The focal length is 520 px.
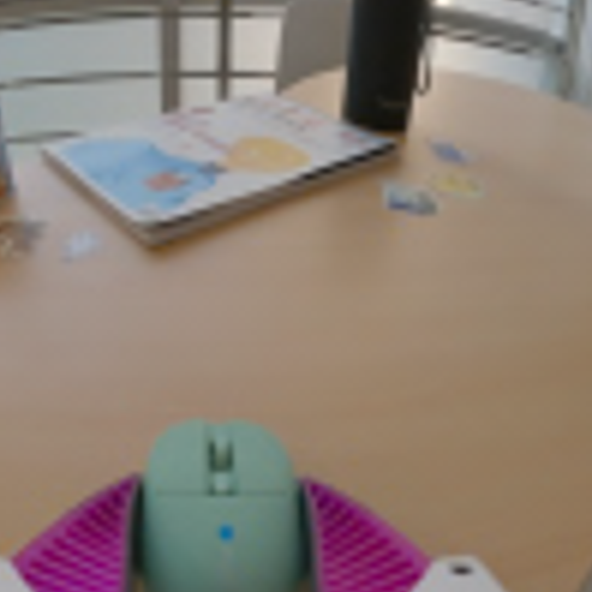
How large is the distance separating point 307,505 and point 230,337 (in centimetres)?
15.7

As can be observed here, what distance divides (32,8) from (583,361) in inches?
71.34

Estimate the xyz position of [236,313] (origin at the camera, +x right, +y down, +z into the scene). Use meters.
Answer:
(-0.034, 0.010, 0.298)

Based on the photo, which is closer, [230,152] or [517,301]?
[517,301]

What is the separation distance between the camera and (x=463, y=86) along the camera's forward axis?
797mm

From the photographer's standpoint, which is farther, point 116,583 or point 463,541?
point 463,541

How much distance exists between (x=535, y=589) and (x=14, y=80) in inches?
74.79

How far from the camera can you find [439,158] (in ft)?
1.72

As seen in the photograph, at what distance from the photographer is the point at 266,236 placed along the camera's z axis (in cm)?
36.6

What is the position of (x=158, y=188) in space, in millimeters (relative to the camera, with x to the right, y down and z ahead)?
(-103, -83, 384)

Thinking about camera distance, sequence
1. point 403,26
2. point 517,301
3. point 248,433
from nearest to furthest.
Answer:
point 248,433 < point 517,301 < point 403,26

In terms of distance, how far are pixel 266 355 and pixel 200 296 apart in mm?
61

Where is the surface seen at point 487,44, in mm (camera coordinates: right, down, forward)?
(744, -915, 1693)

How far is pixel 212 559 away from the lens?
4.71 inches

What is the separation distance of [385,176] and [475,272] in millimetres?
148

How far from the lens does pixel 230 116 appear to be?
52.3 cm

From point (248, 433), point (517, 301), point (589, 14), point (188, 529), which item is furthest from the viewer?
point (589, 14)

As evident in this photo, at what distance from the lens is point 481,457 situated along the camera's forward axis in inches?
9.30

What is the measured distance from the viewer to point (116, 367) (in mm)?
256

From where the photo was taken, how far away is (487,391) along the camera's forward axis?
0.27 metres

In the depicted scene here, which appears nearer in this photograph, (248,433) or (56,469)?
(248,433)

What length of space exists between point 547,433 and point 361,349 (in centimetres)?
11.5

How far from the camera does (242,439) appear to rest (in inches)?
5.90
